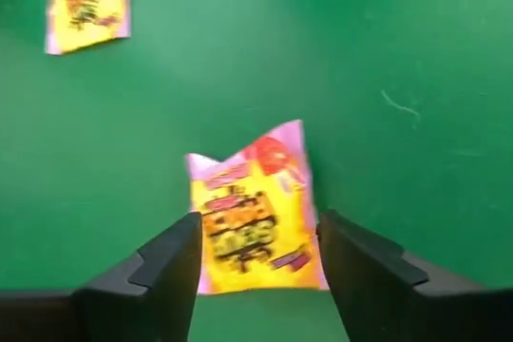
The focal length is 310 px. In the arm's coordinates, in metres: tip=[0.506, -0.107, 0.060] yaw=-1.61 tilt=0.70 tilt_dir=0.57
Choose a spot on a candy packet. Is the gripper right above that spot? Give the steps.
Candy packet: pixel (251, 189)
Going straight down, the gripper lands at: (287, 226)
Offset right in the picture ≈ -0.017 m
Offset up in the picture ≈ 0.017 m
Picture right, in the arm's axes = (cos(yaw), sin(yaw)) = (cos(-1.61), sin(-1.61)) = (-0.039, -0.999)
Picture up, in the arm's axes = (-sin(yaw), cos(yaw)) = (0.999, -0.039)
Move = offset right * picture right + offset up * picture up = -0.017 * (-0.039, -0.999) + 0.017 * (0.999, -0.039) = (0.018, 0.016) m
New position = tip + move = (0.506, -0.107) + (0.018, 0.016) = (0.524, -0.091) m
Length of the move = sqrt(0.018^2 + 0.016^2) = 0.024 m
Lined up (within 0.02 m)? 0.024 >= 0.02, so no
